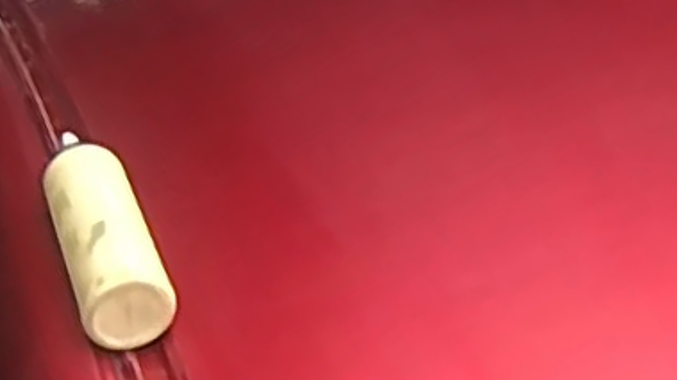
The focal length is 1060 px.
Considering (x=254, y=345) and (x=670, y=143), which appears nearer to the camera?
(x=254, y=345)

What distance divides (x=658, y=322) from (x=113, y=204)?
1.079 feet

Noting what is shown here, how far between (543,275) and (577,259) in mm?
26

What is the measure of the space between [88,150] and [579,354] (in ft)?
1.09

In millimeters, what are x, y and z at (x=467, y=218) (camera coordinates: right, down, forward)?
(81, 18, 671)

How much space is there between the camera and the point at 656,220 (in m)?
0.68

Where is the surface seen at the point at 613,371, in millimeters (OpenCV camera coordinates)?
(153, 101, 597)

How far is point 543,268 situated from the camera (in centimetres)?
64.1

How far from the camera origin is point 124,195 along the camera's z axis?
0.66 metres

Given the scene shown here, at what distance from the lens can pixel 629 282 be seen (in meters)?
0.64

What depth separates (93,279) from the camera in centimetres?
59.1

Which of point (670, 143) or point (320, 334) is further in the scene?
point (670, 143)

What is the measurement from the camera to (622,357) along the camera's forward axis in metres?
0.60

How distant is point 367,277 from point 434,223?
0.06m

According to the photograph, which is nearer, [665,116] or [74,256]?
[74,256]

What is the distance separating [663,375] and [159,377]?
11.22 inches

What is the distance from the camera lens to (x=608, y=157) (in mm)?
728

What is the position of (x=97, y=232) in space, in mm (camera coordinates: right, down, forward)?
(-143, 25, 622)

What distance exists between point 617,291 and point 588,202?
78mm

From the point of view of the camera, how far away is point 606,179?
2.319ft

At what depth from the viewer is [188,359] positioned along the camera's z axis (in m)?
0.62
